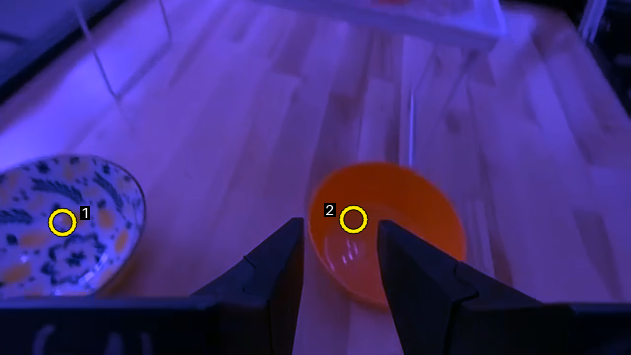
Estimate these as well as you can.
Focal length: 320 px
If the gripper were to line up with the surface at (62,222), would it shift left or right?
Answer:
left
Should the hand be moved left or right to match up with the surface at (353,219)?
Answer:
right
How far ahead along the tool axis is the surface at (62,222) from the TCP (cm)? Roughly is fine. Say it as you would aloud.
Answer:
twelve centimetres
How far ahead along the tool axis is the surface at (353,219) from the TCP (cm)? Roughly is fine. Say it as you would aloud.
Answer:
sixteen centimetres
